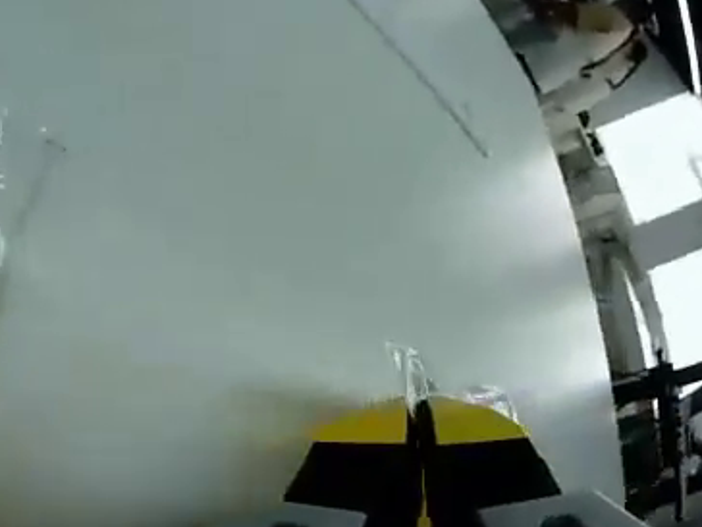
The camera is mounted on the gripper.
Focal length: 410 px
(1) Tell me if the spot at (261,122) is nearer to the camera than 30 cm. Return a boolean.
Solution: true
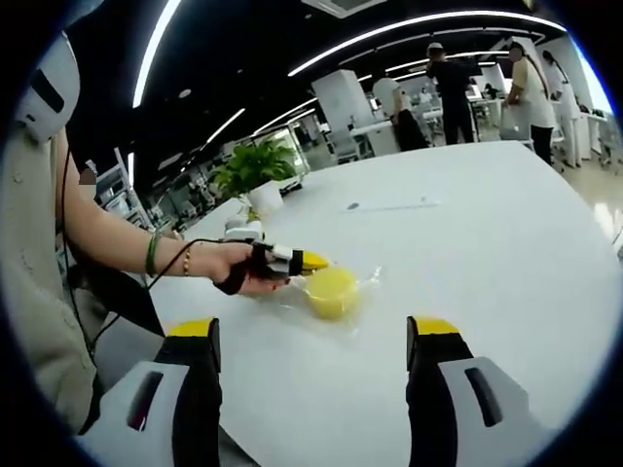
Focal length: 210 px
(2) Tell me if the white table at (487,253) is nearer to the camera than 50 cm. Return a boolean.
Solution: true
